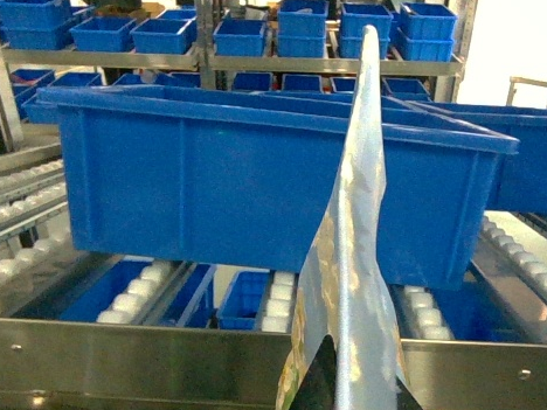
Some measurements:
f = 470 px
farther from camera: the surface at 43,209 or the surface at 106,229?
The surface at 43,209.
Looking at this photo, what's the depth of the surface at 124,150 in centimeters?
~49.6 cm.
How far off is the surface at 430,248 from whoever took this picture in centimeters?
~50.8 cm.
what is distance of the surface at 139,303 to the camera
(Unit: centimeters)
~50.4 cm.
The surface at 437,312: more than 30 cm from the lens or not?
Yes.
